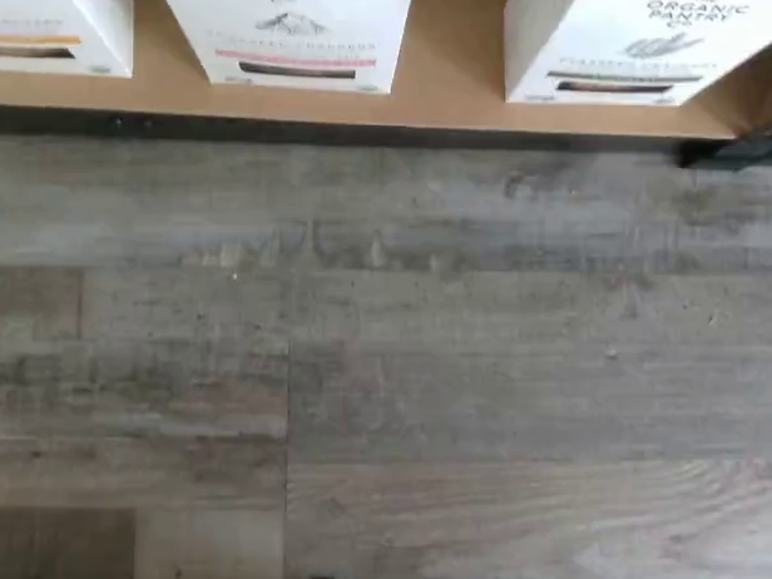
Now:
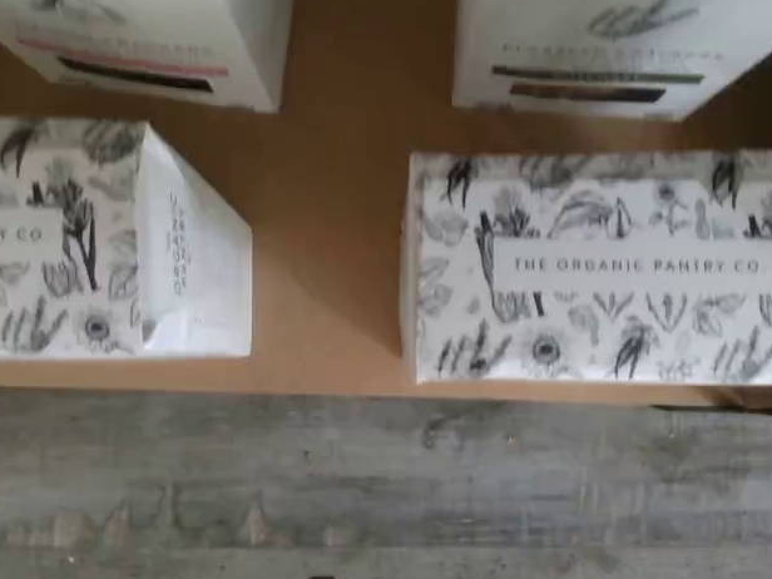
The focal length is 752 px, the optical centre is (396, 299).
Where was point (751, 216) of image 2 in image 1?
out of view
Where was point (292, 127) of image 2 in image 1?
out of view
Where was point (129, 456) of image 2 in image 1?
[278, 199]
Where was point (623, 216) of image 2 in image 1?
out of view
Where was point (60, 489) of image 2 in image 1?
[225, 222]
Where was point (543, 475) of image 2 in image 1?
[597, 219]
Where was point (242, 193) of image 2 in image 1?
out of view
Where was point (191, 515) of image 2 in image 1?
[327, 244]
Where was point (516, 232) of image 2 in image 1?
out of view
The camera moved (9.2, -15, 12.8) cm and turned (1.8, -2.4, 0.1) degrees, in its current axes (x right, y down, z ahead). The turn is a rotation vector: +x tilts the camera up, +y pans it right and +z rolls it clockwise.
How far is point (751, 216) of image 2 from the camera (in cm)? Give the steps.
Same point in image 1: out of view, so can't triangulate
Depth ≈ 20.7 cm
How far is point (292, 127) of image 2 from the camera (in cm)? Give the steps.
Same point in image 1: out of view, so can't triangulate
Depth ≈ 39.2 cm
